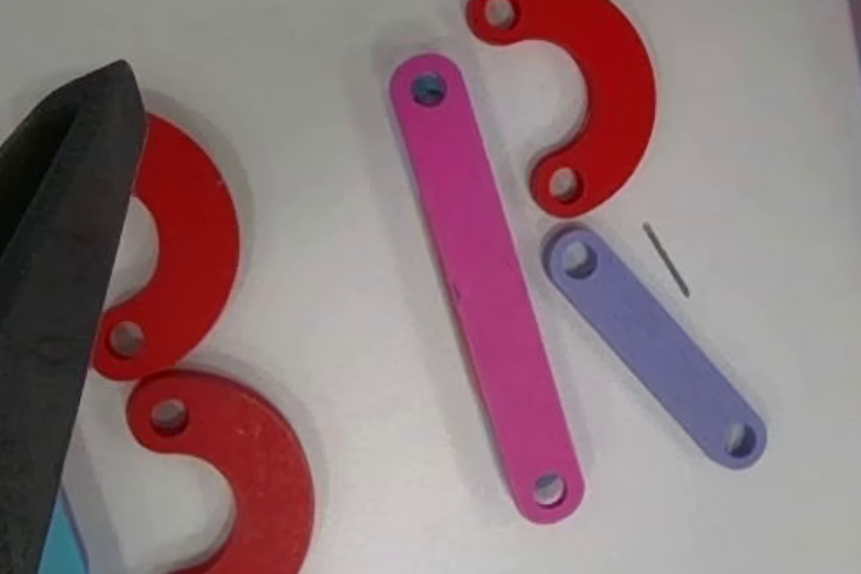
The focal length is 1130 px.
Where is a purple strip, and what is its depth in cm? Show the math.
Position in the image: (657, 348)
Edge pixels: (553, 232), (755, 461)
Span in pixels = sqrt((755 - 553)^2 + (461 - 232)^2) = 305 px
Actual span: about 9.1 cm
Distance = focal length * actual span / span in pixels = 1130 * 9.1 / 305 = 33.7 cm
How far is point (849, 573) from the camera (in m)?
0.34
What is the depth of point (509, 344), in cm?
30.3
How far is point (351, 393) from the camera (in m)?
0.30
